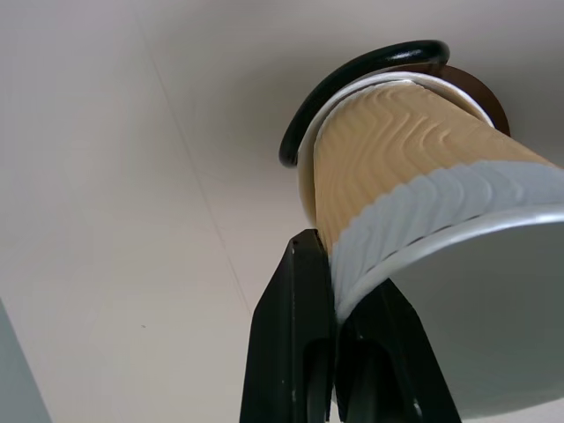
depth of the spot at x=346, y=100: 12cm.
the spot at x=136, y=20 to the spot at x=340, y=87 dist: 26cm.
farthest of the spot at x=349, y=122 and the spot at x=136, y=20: The spot at x=136, y=20.
